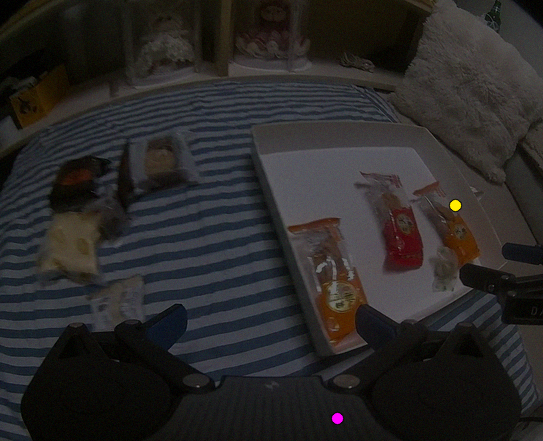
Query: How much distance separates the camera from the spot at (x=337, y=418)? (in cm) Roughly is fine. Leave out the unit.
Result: 4
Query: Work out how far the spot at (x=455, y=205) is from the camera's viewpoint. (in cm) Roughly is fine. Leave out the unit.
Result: 36
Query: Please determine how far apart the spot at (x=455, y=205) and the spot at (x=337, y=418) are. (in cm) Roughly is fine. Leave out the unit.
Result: 44
